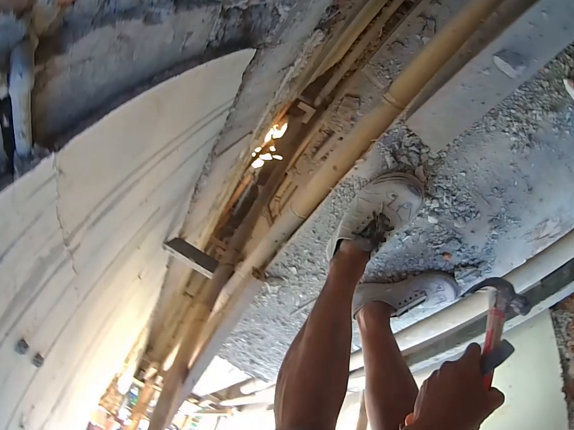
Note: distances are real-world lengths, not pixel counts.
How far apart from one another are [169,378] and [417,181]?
35.24 inches

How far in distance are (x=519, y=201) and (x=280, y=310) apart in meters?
0.712

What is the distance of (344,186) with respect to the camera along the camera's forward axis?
1.882ft

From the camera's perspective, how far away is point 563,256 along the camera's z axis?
0.479m

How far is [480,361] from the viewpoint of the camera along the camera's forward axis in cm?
26.5

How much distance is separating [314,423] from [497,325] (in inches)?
10.32

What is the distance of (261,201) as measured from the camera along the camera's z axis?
63.44 inches

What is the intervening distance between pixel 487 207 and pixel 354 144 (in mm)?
287

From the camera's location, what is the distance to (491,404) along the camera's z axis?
0.236 meters

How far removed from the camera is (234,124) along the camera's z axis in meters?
1.270

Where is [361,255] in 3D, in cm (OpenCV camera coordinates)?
(13.0, 6.9, 52.7)

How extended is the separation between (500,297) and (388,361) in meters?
0.269

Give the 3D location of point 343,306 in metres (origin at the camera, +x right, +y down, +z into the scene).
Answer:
(0.091, 0.149, 0.479)

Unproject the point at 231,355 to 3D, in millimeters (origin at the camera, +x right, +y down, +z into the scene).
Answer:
(-263, 631, 1286)

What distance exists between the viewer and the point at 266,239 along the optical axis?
2.974ft

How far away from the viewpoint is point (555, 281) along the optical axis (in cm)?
55.2

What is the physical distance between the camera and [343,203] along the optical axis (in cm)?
59.5

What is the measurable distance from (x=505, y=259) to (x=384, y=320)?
0.953 feet
